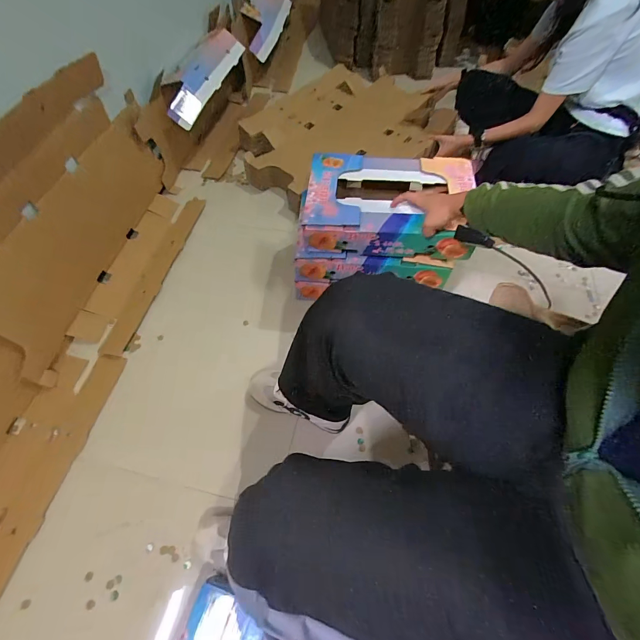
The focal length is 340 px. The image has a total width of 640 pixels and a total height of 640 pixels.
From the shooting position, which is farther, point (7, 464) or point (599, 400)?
point (7, 464)

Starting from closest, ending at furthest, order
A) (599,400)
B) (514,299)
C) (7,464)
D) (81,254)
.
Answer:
(599,400) → (514,299) → (7,464) → (81,254)

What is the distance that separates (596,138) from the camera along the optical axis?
3.855 feet

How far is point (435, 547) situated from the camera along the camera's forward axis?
335mm

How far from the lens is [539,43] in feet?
4.170

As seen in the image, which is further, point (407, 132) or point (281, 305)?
point (407, 132)

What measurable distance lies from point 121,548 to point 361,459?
0.545 meters

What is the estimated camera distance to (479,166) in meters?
1.277

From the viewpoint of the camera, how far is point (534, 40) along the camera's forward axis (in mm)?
1265

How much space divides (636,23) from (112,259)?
1598mm

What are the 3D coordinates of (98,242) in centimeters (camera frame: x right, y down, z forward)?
(-66.6, -23.4, 102.8)

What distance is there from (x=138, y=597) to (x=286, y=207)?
44.54 inches

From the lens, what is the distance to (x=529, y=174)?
1.292 meters

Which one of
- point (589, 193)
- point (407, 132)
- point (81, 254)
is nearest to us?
point (589, 193)

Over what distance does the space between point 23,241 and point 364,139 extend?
1.335 metres

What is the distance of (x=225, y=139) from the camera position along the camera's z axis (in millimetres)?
1460

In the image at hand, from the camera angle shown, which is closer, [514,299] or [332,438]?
[514,299]

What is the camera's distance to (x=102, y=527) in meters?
0.734

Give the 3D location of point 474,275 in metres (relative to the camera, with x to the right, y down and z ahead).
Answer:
(0.485, -0.139, 1.071)

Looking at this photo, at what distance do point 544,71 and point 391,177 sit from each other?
0.834 metres

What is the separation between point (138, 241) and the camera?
3.611 ft

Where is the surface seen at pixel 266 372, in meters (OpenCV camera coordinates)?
(-0.135, 0.133, 0.867)

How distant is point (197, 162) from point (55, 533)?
127.4 cm
